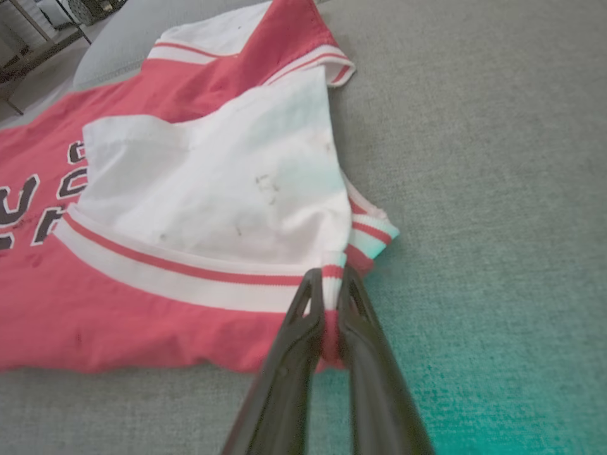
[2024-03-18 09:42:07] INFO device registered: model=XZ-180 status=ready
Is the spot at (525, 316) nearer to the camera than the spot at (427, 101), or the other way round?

the spot at (525, 316)

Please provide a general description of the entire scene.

A red and white garment with striped trim and dark lettering lies partly folded on a grey, fabric-like surface. Dark gripper fingers are at its near edge, and the lower right of the surface has a teal tint. Part of the background is visible in the upper left corner.

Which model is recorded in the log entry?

The recorded model is XZ-180.

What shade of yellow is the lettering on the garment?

The lettering is dark, not yellow.

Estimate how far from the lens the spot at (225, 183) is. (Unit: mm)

133 mm

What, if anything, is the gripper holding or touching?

A red and white garment.

